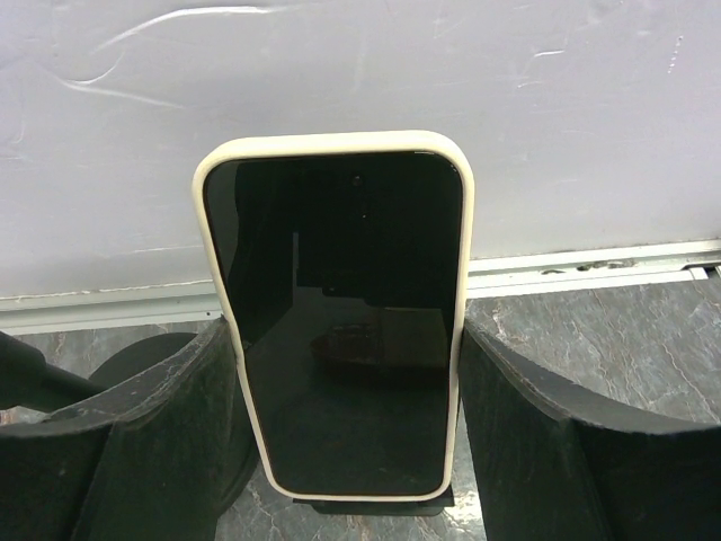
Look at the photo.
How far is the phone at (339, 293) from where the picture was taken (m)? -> Around 0.133 metres
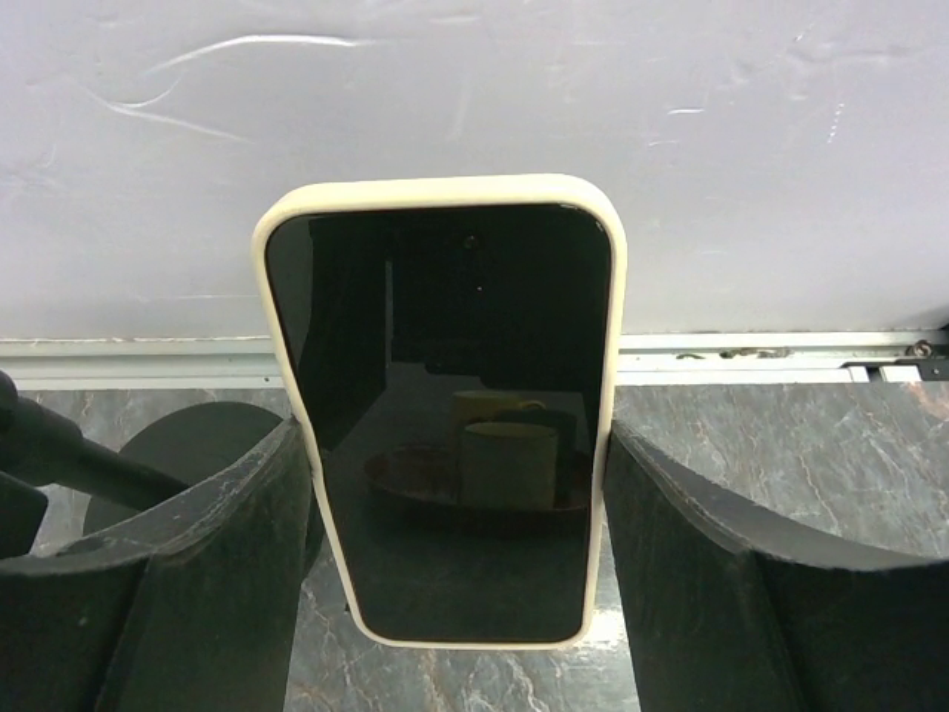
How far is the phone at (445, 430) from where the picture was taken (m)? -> Around 0.142 metres
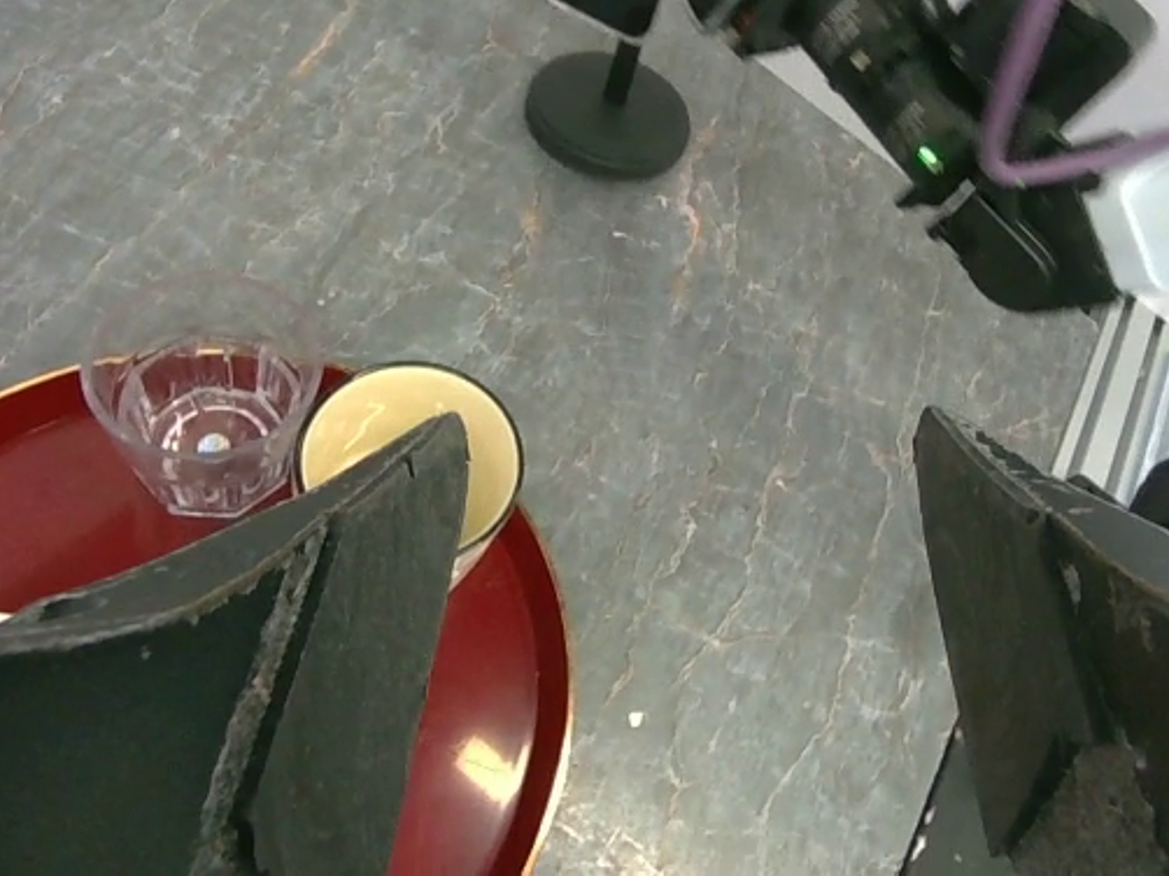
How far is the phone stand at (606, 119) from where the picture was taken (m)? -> Around 0.604 metres
